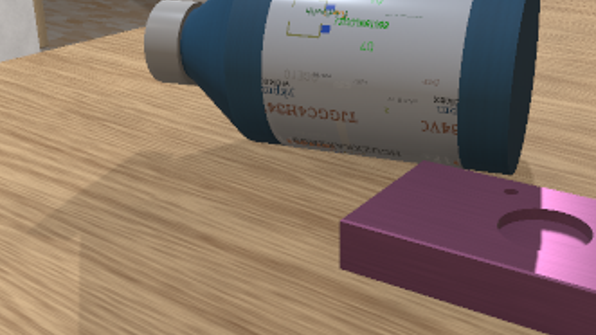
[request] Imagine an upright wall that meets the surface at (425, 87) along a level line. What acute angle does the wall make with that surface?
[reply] 6 deg.
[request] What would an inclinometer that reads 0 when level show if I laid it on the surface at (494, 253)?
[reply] 2 deg.
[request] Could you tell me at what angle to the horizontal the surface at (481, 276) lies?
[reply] 90 deg.
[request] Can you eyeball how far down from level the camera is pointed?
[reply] 23 deg.
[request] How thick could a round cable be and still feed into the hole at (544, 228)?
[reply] 2 centimeters.
